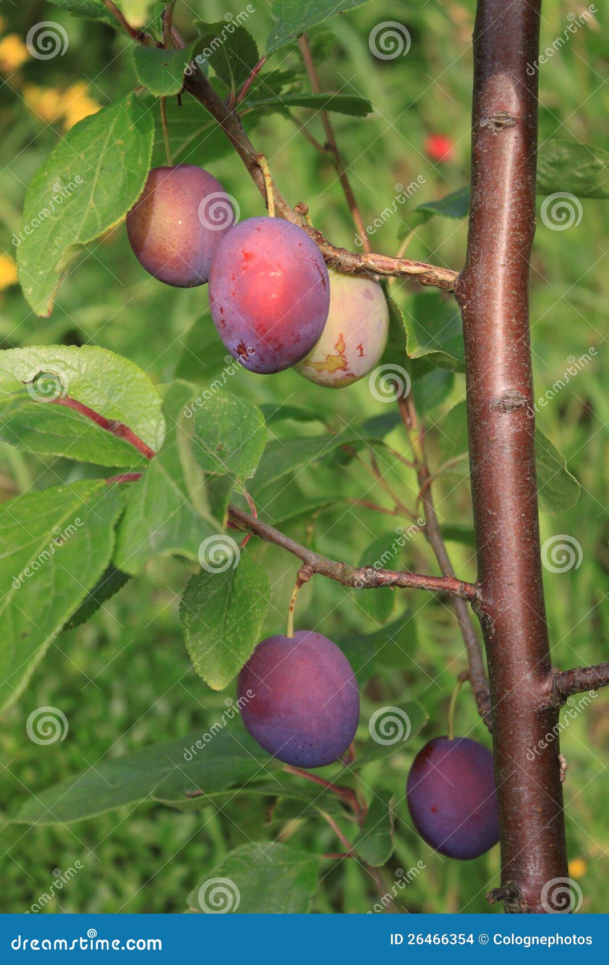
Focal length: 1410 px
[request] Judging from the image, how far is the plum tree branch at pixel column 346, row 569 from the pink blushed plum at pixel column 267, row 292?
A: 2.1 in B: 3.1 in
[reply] B
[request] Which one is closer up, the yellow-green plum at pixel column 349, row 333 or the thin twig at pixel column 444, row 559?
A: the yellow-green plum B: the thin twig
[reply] A
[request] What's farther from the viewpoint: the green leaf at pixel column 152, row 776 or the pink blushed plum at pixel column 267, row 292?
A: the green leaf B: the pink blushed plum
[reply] A
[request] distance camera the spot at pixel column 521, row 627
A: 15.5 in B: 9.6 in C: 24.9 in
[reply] A
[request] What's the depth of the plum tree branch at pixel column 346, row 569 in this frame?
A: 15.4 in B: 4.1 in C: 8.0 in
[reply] A
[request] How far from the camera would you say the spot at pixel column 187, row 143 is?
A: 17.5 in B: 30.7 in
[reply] A
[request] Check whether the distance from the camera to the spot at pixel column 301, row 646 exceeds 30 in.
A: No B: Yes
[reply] A
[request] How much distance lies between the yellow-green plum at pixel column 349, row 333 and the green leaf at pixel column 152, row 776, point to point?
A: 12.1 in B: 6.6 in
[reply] B
